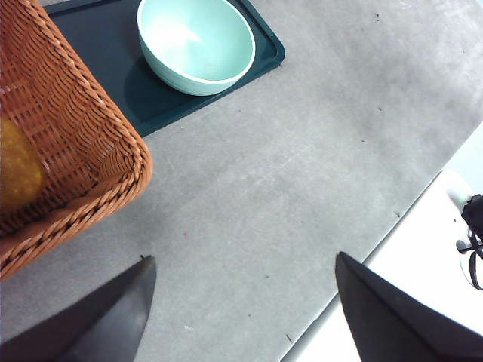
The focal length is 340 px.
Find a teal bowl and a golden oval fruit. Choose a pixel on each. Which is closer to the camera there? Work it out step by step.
Teal bowl: pixel (198, 43), depth ≈ 40.1 cm
Golden oval fruit: pixel (16, 172), depth ≈ 24.2 cm
Comparison: 24.2 < 40.1
Answer: golden oval fruit
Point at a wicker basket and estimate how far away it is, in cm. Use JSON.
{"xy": [75, 136], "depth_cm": 29.9}
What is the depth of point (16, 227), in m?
0.264
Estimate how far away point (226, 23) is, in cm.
38.6
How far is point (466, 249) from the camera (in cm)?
46.5
